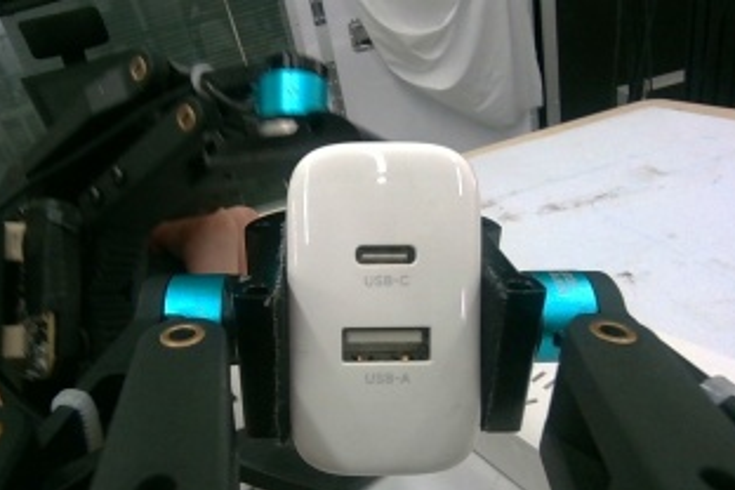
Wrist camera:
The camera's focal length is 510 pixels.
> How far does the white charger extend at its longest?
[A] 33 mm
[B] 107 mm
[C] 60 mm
C
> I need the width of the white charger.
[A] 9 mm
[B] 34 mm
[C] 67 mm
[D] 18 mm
B
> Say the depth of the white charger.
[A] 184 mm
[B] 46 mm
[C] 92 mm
C
